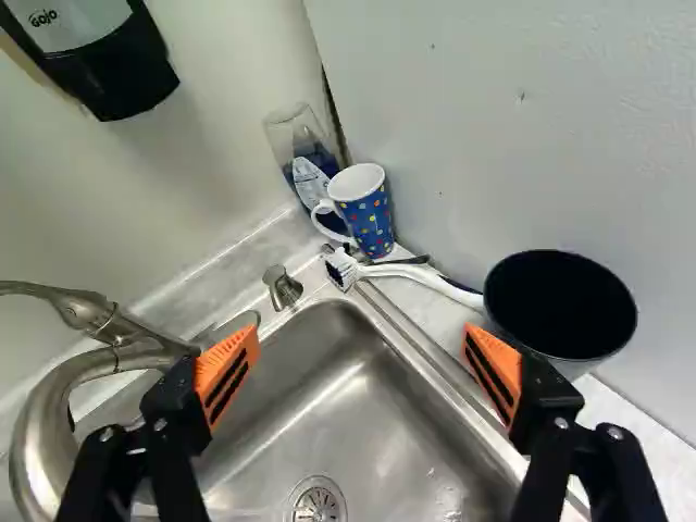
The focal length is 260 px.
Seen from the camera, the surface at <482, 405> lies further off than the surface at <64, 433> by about 0.106 meters.
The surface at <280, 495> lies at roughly 0.468 meters from the camera.
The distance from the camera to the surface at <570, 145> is 0.178 meters.
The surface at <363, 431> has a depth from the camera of 0.492 meters.
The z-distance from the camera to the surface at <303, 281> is 0.487 meters.
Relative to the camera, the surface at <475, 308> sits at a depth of 0.354 meters.
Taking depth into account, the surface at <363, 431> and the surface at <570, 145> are 0.519 meters apart.
